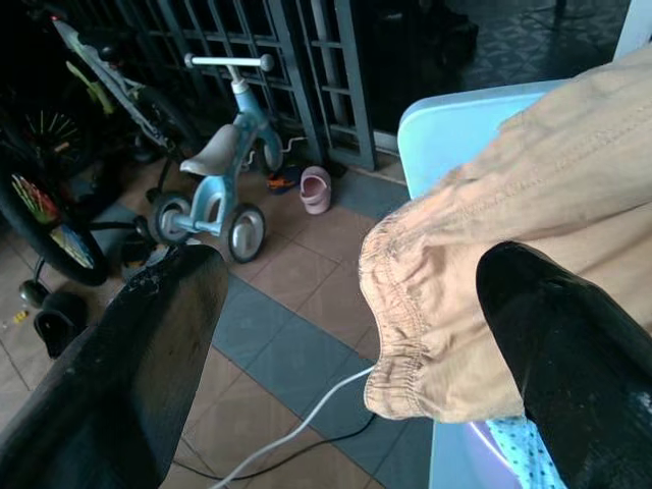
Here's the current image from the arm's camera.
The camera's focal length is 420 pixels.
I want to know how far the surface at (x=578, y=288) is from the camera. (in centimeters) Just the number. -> 7.3
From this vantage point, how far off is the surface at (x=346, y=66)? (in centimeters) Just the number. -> 104.4
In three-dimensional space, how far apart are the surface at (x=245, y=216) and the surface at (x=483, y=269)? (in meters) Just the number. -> 0.999
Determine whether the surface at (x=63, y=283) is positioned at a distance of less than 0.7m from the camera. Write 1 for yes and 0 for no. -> 0
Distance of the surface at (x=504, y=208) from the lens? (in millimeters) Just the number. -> 188
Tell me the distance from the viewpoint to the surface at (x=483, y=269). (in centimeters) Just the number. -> 10.2
